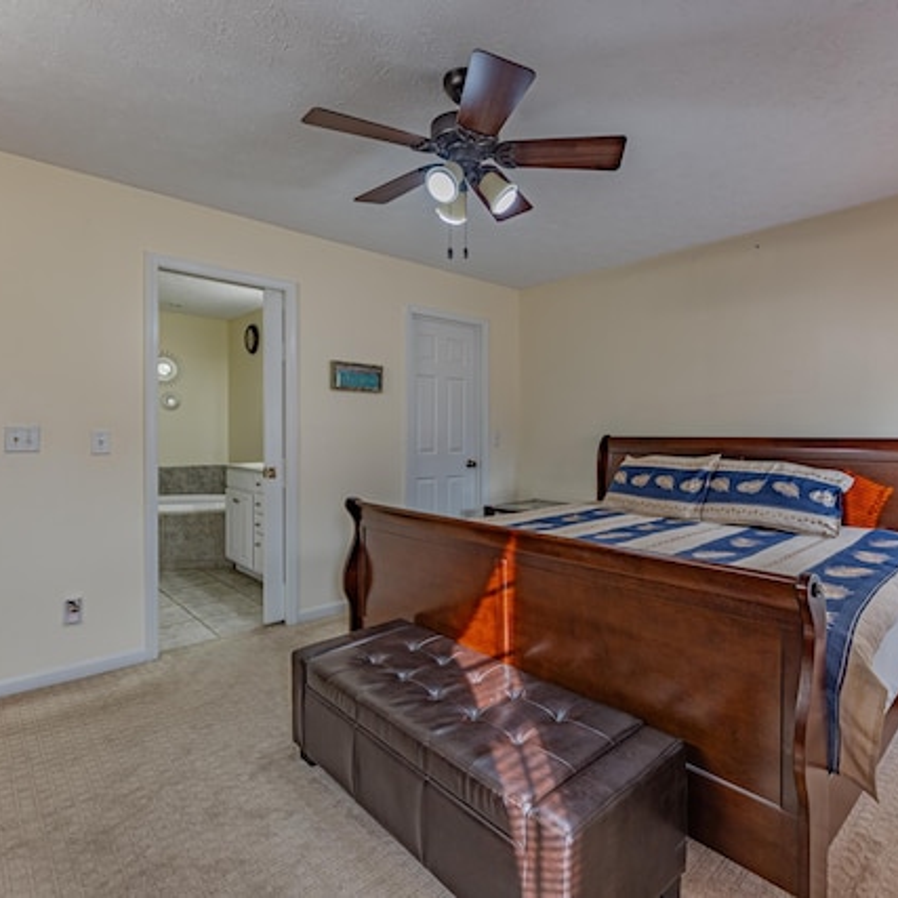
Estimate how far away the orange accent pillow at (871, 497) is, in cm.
309.4
